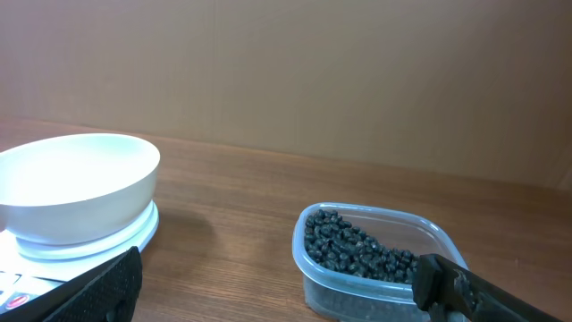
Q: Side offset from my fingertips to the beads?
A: Right by 7.4cm
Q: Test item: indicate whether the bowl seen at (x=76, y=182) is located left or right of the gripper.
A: Left
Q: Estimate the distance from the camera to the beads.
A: About 28.8cm
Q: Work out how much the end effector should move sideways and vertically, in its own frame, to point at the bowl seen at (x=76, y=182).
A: Left by 26.4cm, then down by 10.6cm
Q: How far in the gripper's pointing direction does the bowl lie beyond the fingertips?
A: About 24.6cm
